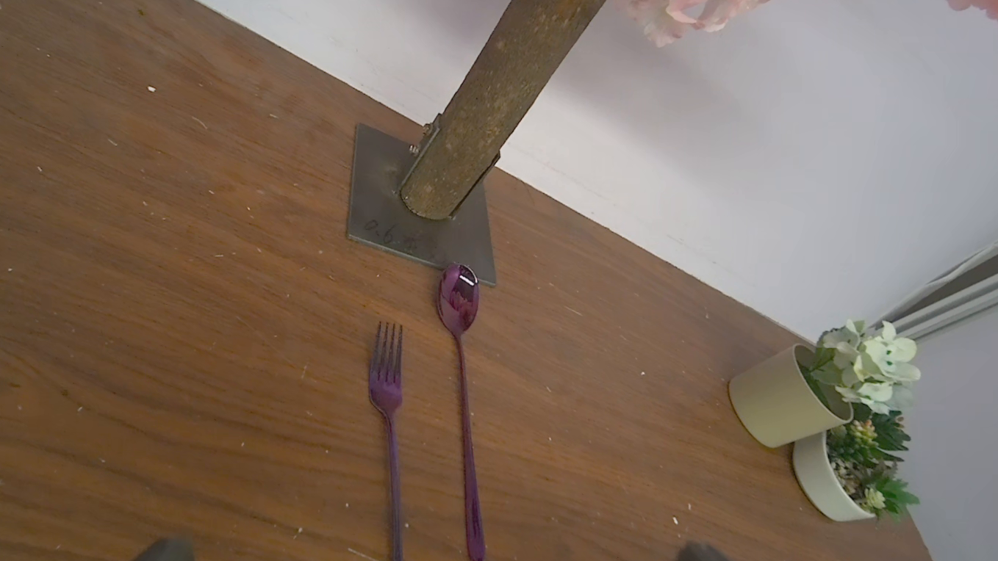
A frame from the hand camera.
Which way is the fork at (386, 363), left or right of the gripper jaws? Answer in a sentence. The side of the gripper that the fork at (386, 363) is on is the left.
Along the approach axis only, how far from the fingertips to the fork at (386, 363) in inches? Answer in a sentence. The remaining forward travel before the fingers are even with the fork at (386, 363) is 9.5 in.
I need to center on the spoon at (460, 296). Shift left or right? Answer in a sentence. The spoon at (460, 296) lies to the gripper's right.
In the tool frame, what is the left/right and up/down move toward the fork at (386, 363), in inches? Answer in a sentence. The in-plane displacement from the gripper axis to the fork at (386, 363) amounts to 1.3 in to the left and 5.4 in down.
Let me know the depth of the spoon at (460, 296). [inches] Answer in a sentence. Along the camera's viewing axis, the spoon at (460, 296) is 16.8 in out.
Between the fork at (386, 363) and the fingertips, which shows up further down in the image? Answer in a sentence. The fingertips are further down in the image.
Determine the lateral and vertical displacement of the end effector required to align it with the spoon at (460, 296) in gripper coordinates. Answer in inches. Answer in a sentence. The alignment correction needed for the spoon at (460, 296) in the gripper's frame is 1.0 in to the right and 4.8 in down.
